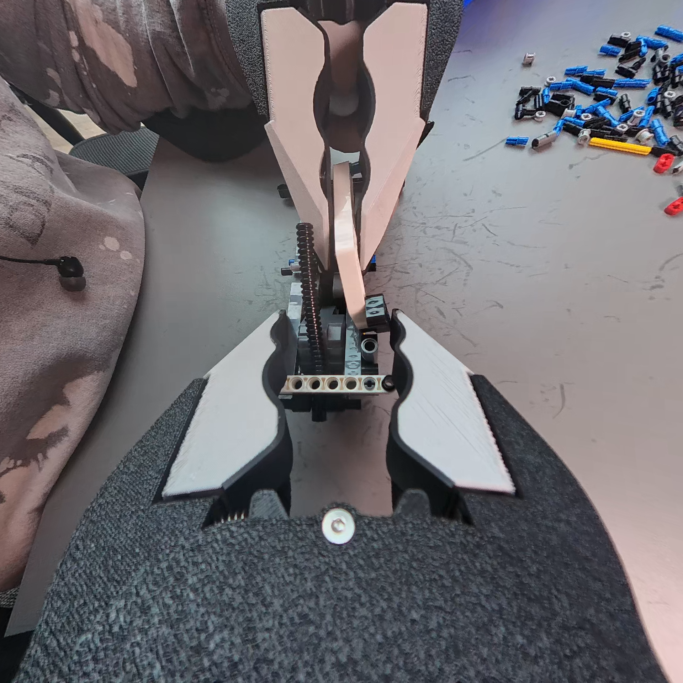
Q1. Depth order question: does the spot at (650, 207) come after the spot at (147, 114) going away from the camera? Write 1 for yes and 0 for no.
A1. 0

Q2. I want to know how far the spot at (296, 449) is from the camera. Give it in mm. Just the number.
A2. 176

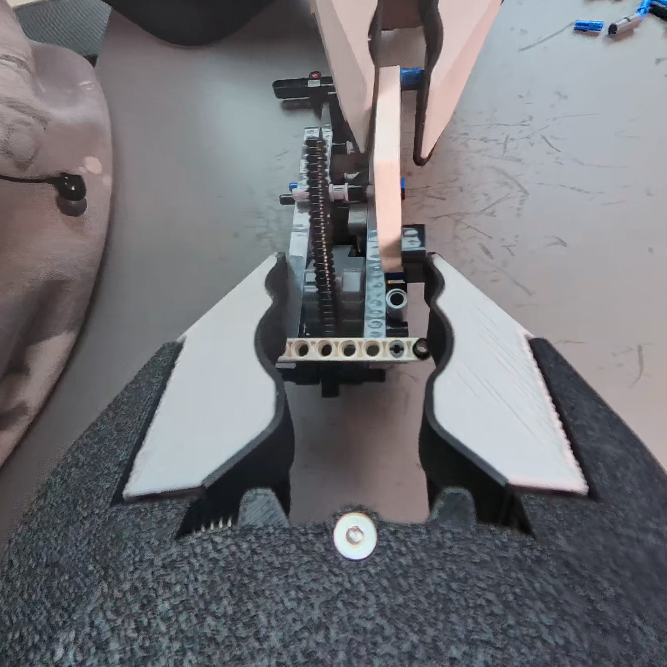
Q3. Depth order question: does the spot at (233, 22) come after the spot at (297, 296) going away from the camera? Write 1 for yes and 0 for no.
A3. 1

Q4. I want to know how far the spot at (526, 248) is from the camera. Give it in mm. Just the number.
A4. 183

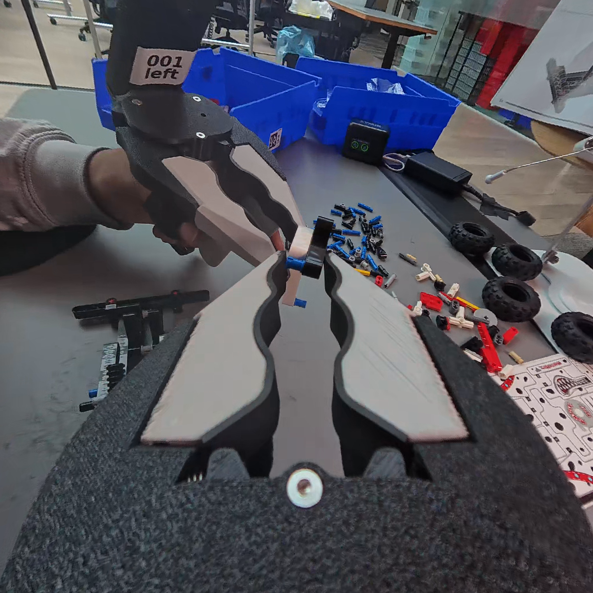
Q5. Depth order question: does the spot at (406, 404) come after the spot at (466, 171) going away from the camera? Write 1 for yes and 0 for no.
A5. 0

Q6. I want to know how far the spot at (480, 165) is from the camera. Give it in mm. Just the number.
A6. 2633

